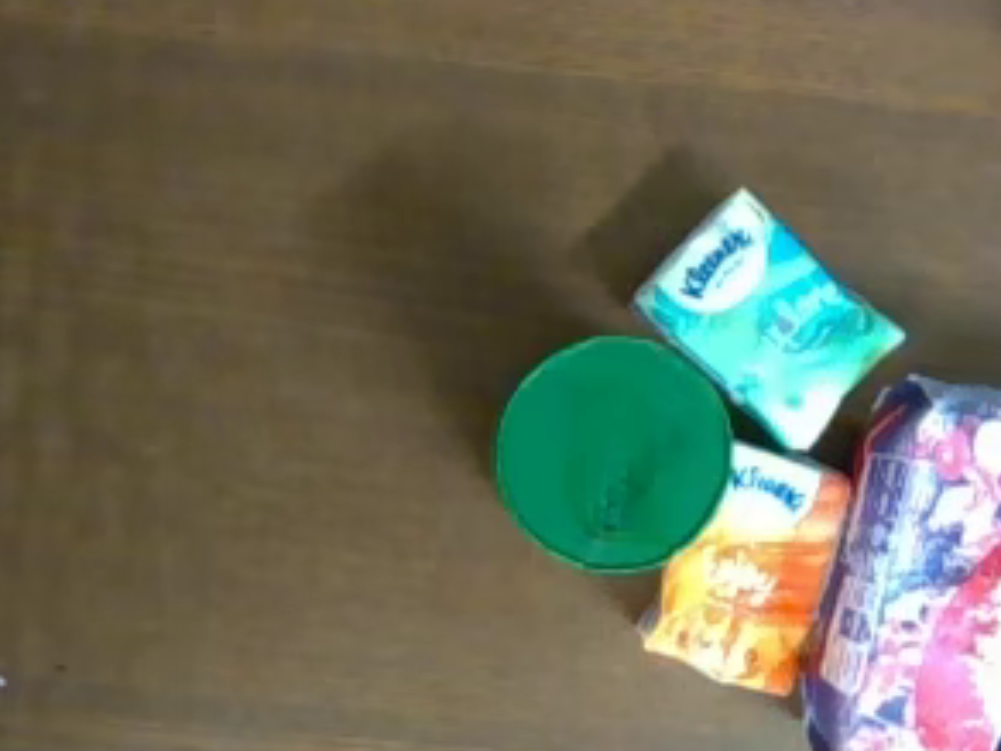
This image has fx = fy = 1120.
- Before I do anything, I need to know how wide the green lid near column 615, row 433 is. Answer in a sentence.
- To grasp the green lid near column 615, row 433, the gripper must open about 6.5 cm.
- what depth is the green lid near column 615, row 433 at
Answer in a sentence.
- The camera is separated from the green lid near column 615, row 433 by 31.0 cm.
